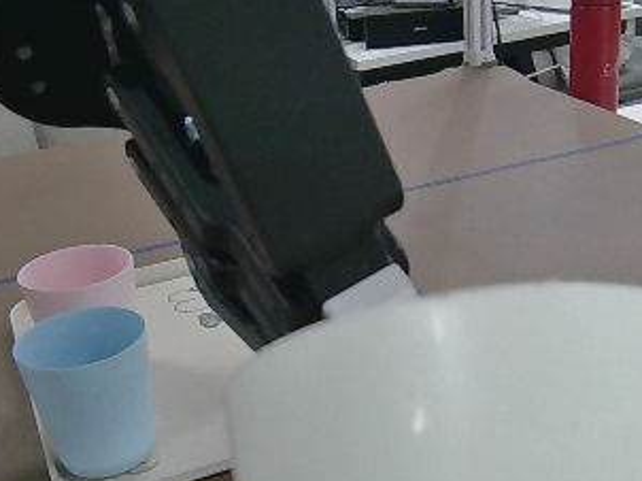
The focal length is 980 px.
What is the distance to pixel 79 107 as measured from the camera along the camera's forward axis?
262mm

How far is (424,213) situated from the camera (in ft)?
3.038

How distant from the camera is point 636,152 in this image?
102.1cm

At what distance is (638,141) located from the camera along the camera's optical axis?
1056 millimetres

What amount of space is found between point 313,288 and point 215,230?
32 millimetres

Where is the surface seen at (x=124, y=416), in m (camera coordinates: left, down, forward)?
(0.116, 0.103, 0.576)

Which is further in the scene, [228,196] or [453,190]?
[453,190]

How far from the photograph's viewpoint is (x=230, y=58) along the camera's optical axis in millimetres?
195

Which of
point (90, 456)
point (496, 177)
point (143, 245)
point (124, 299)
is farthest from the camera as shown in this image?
point (496, 177)

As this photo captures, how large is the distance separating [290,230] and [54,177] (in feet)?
3.258

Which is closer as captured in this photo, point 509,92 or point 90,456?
point 90,456

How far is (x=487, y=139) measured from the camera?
3.658ft

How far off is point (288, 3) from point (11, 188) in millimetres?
989

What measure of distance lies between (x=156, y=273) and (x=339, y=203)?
66.8 centimetres

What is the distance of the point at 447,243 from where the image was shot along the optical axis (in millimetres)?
857

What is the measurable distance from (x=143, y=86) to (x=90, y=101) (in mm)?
36

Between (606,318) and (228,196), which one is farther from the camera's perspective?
(228,196)

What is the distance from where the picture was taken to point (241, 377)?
0.158 meters

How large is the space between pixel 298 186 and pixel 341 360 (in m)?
0.063

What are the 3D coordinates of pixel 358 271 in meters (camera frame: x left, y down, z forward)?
(-0.008, 0.007, 0.207)

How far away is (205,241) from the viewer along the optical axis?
23.4cm

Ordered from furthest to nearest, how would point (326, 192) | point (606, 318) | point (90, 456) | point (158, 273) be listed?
point (158, 273)
point (90, 456)
point (326, 192)
point (606, 318)

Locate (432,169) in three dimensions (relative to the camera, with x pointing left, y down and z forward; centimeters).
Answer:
(-11.8, -7.5, 104.3)
